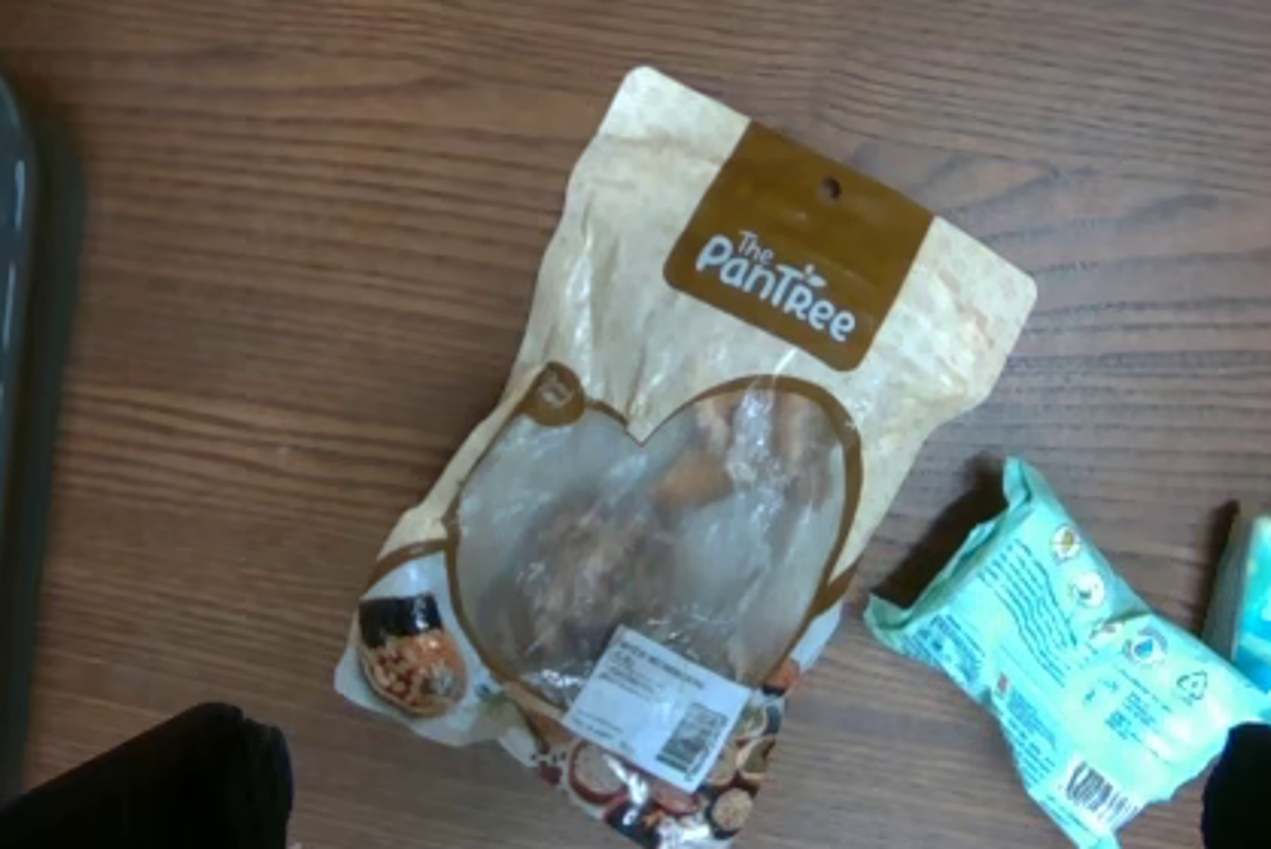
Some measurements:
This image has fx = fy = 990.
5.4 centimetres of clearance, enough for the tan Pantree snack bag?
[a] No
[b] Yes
[a]
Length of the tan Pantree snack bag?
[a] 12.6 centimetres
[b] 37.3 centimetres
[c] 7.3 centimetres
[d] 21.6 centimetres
[d]
